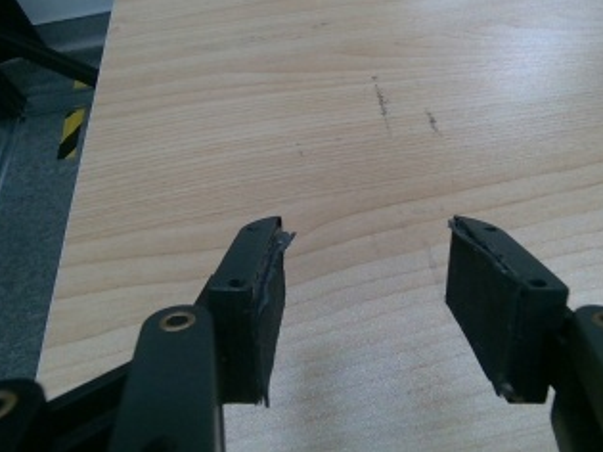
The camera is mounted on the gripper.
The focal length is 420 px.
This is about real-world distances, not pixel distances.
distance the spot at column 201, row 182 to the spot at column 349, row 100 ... 83 mm
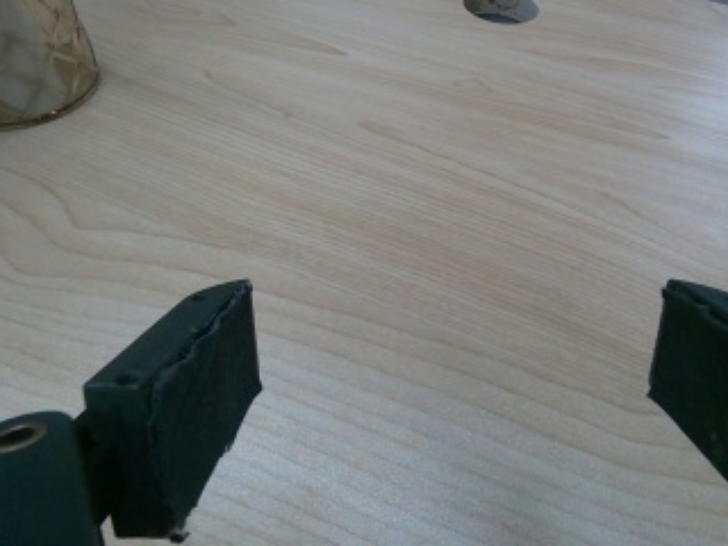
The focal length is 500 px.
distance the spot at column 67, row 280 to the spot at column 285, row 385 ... 90 mm
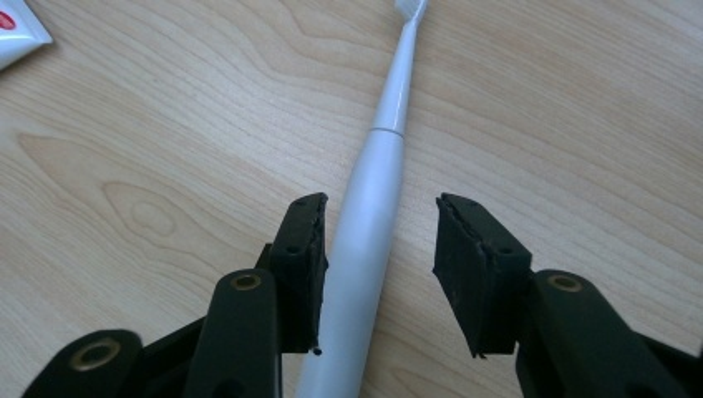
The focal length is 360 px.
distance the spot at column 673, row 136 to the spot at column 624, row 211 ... 43 mm
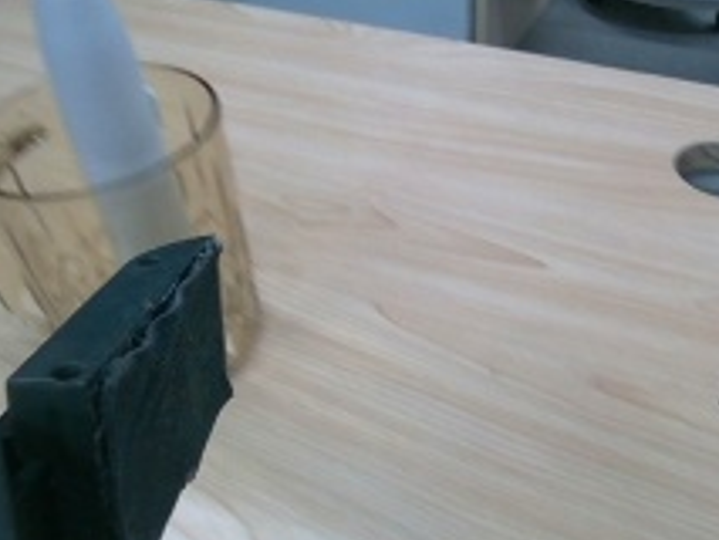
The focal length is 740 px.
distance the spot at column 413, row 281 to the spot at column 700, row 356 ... 117 mm
